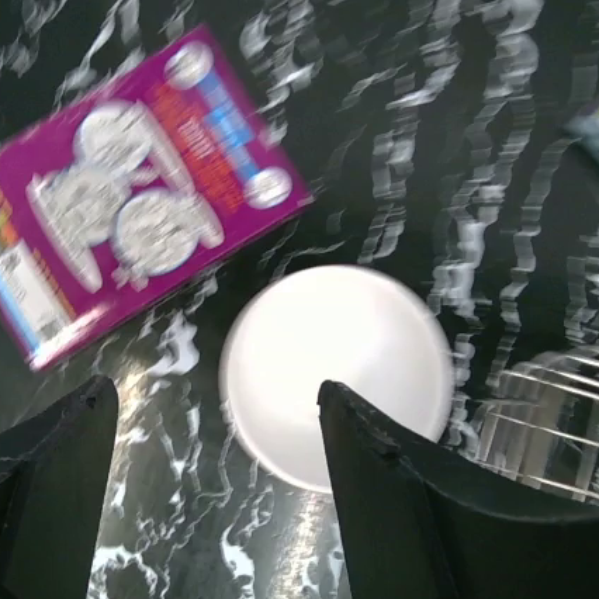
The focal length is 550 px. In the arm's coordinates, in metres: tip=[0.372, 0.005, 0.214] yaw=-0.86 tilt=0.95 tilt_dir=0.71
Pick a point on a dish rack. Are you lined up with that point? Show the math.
Dish rack: at (578, 426)
Going straight down, the gripper lands at: (222, 378)
Error right in the picture ~ 0.231 m
Error up in the picture ~ -0.030 m
Picture right, in the arm's axes = (cos(yaw), sin(yaw)) = (cos(-0.86), sin(-0.86)) = (0.652, -0.758)
Picture up, in the arm's axes = (-sin(yaw), cos(yaw)) = (0.758, 0.652)
Move = error right * picture right + error up * picture up = 0.231 * (0.652, -0.758) + (-0.030) * (0.758, 0.652) = (0.128, -0.195) m
Goal = tip + move = (0.372, 0.005) + (0.128, -0.195) = (0.500, -0.190) m
Distance to move = sqrt(0.128**2 + (-0.195)**2) = 0.233 m
Lined up (within 0.02 m)? 0.233 >= 0.02, so no
